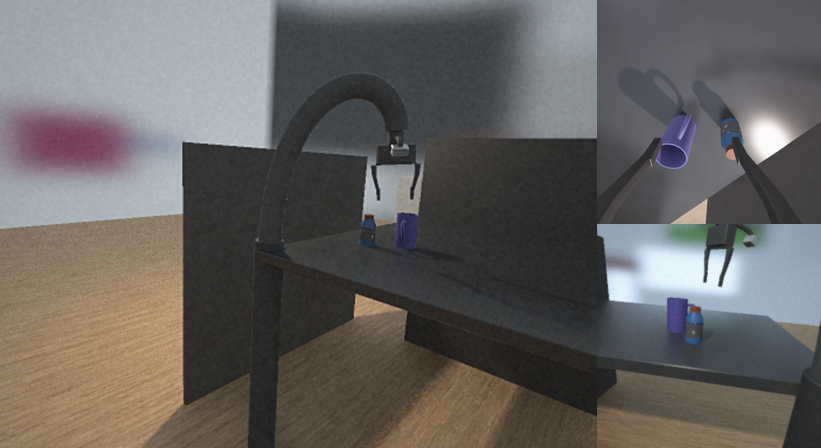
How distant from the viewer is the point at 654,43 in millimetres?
258

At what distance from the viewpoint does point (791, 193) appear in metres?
0.602

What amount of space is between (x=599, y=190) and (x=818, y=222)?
83.9 centimetres

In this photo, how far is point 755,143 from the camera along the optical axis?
35.8 centimetres

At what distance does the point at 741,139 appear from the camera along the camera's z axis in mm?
266

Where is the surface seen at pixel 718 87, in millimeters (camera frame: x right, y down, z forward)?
(23, -55, 292)

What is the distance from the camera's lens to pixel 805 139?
693 millimetres

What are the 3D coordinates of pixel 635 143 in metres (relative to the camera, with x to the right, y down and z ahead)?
(-0.218, 0.094, 0.388)

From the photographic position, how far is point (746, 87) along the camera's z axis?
0.288 meters

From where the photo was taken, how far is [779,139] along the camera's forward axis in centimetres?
34.8

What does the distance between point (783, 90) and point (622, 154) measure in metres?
0.493

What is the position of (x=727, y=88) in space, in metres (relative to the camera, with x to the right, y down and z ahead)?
(0.042, -0.054, 0.291)

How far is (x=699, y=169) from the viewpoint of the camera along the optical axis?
1.391 ft

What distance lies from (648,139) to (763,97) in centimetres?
33.2

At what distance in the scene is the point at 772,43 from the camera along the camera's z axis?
245mm
